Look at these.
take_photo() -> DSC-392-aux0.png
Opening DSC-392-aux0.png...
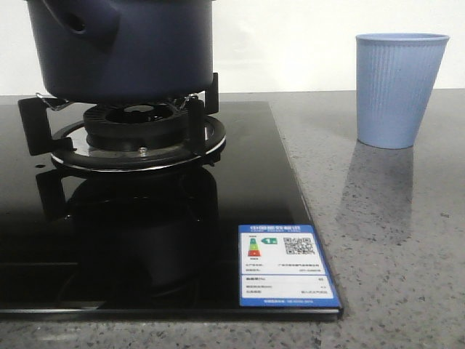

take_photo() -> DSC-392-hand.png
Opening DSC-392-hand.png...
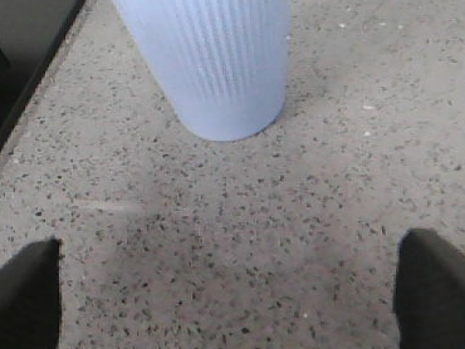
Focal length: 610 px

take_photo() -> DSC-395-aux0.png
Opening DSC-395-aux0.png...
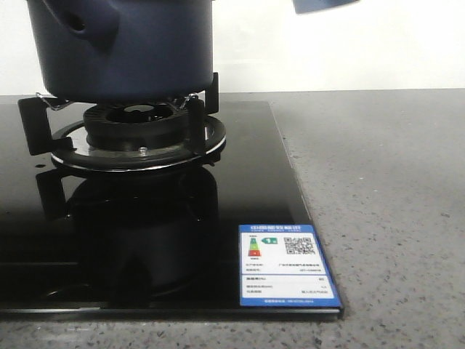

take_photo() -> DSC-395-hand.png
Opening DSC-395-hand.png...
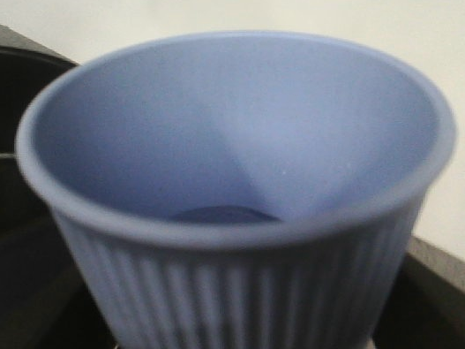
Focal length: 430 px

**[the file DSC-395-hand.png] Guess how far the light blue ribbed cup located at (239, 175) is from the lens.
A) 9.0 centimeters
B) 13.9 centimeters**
B)

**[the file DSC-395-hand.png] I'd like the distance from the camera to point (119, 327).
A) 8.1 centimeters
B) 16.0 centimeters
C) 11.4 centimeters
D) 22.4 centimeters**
A)

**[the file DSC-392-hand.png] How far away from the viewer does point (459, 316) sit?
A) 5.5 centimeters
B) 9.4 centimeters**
B)

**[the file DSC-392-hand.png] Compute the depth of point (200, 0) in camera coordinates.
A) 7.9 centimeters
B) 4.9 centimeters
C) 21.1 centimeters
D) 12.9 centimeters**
C)

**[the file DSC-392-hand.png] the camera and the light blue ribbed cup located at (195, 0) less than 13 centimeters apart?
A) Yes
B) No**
B)

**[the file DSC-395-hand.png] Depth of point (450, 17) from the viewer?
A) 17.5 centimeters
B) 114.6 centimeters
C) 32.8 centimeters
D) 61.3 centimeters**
C)

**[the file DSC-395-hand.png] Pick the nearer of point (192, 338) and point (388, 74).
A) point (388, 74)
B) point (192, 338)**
B)

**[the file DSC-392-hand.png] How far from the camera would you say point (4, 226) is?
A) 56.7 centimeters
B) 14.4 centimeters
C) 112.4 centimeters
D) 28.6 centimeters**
D)

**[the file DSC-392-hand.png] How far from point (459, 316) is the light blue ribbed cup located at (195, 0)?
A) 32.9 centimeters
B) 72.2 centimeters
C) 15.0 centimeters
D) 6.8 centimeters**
C)

